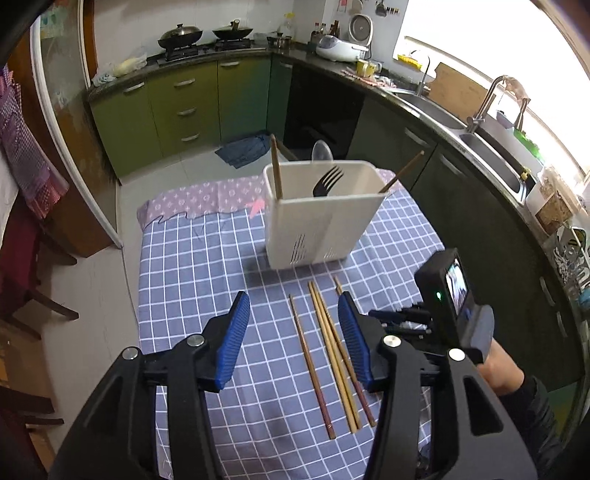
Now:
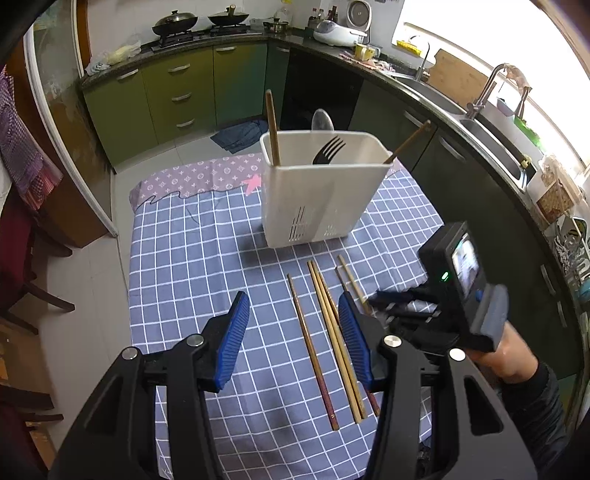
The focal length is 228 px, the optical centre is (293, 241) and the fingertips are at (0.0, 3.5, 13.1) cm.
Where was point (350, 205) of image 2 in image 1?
[348, 230]
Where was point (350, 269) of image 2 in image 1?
[348, 289]
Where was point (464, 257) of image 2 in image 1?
[455, 280]
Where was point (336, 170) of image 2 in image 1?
[334, 202]
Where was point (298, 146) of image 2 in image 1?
[300, 176]
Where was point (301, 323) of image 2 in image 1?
[301, 340]
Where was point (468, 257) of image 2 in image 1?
[458, 280]
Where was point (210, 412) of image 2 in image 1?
[213, 418]
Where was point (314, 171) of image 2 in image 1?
[313, 204]
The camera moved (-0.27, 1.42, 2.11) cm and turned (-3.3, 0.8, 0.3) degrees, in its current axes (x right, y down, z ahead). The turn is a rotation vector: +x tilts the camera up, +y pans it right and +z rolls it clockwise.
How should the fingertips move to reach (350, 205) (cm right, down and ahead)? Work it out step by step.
In image 1: (348, 230)
Lens distortion: too large to triangulate
Depth: about 27.9 cm
Right of the camera: about 7.2 cm
Down from the camera: about -4.6 cm
From the fingertips = (right, down, depth) - fingertips = (7.2, -4.6, 27.9) - (0.0, 3.5, 13.1) = (7.2, -8.1, 14.8) cm
If I closed now, would that point be between the fingertips? no
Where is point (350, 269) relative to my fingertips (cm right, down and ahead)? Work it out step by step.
In image 1: (348, 289)
Lens distortion: small
Corrected for the turn = (348, 289) rotated by (3.3, -0.8, -0.3) degrees = (344, 275)
Shift in x = 344 - 350 = -6 px, too small to triangulate
Depth: about 33.5 cm
Right of the camera: about 8.8 cm
Down from the camera: about 4.2 cm
From the fingertips = (right, down, depth) - fingertips = (8.8, 4.2, 33.5) - (0.0, 3.5, 13.1) = (8.8, 0.7, 20.4) cm
If I closed now, would that point be between the fingertips? no
